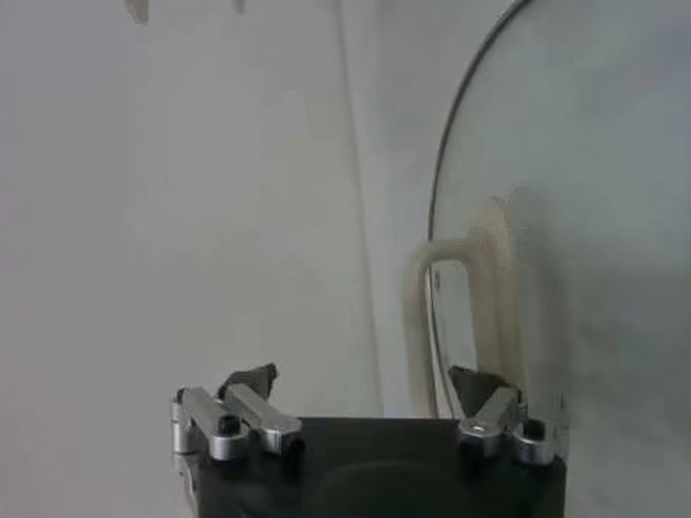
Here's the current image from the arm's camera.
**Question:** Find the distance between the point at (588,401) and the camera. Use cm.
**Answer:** 20.1

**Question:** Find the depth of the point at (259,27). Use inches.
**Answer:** 22.0

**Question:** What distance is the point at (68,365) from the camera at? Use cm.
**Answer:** 51.8

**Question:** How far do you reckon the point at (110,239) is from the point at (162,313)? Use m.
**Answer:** 0.101

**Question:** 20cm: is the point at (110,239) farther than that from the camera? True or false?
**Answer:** True.

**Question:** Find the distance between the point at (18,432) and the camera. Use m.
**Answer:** 0.509

